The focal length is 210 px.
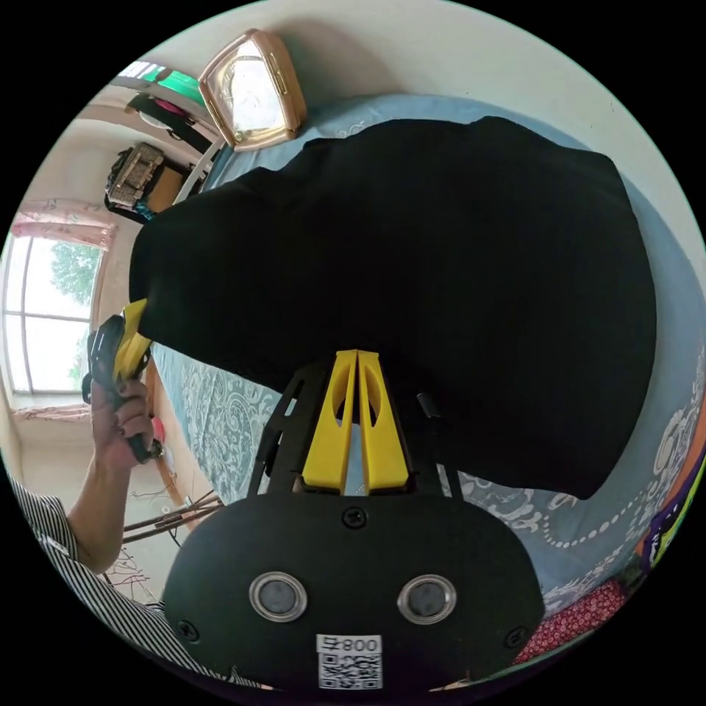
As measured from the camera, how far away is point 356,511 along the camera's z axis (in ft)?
0.154

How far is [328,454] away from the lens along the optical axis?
0.066 m

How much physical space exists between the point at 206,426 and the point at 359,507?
0.520 meters

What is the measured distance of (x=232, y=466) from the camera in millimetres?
348

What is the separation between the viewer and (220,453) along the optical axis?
0.370 m

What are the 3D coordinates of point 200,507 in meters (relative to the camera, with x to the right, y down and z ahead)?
(-1.072, 1.017, 0.943)

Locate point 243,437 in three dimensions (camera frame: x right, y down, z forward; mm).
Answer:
(-208, 144, 329)

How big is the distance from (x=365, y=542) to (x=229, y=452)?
435 millimetres

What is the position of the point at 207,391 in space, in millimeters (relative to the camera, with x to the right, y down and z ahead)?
(-344, 74, 400)

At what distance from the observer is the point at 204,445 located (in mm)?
407

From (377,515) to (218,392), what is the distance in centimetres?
44.5

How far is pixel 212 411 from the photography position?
0.388 metres

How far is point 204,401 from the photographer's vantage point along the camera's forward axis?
1.337ft

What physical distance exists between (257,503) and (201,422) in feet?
1.732

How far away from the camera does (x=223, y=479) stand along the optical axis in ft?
1.198

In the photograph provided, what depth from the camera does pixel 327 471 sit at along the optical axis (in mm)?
61
